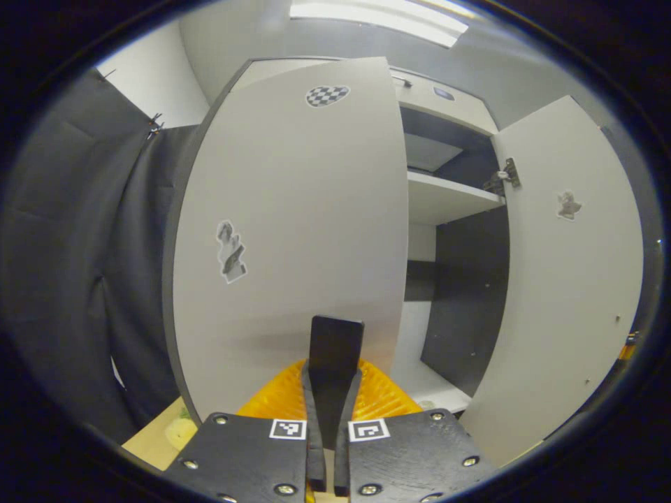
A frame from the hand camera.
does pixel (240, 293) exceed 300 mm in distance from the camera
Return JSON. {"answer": false}
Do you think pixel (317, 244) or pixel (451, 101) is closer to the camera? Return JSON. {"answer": "pixel (317, 244)"}
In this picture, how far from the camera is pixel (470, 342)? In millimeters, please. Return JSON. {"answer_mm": 353}
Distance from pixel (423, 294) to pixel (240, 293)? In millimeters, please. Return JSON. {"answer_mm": 455}
